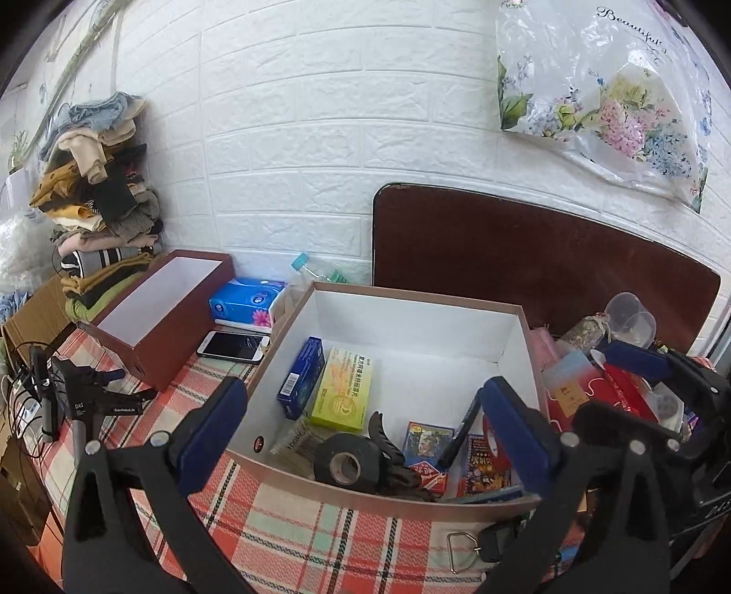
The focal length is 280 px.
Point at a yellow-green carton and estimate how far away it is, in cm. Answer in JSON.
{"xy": [345, 389], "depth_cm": 34.6}
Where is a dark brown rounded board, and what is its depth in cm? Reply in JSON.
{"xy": [526, 256], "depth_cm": 37.5}
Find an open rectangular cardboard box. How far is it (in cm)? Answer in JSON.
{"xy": [522, 349], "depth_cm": 30.8}
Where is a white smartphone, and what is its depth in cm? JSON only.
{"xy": [233, 346], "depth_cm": 44.3}
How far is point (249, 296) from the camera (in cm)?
46.8
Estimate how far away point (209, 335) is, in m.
0.461
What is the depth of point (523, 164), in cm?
31.9
